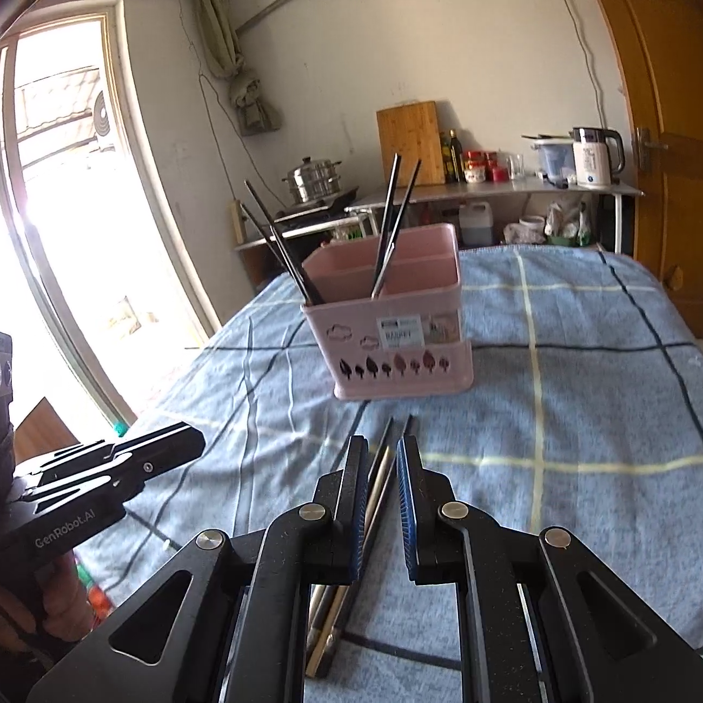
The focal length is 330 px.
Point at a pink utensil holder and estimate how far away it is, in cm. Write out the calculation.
Pixel: (395, 345)
Endpoints: (311, 326), (461, 306)
Size in the image = √((461 − 311)² + (326 − 306)²) = 151 px
Actual size ≈ 13.8 cm
Depth = focal length × actual size ÷ size in the image = 330 × 13.8 ÷ 151 = 30.2 cm
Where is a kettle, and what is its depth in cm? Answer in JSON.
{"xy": [593, 167], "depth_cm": 84.8}
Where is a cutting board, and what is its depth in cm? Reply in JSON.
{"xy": [407, 127], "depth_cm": 131.3}
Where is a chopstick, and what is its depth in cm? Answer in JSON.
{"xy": [377, 286], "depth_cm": 27.0}
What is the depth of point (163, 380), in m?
2.022
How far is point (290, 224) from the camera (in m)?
1.419
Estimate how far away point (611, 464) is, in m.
0.203
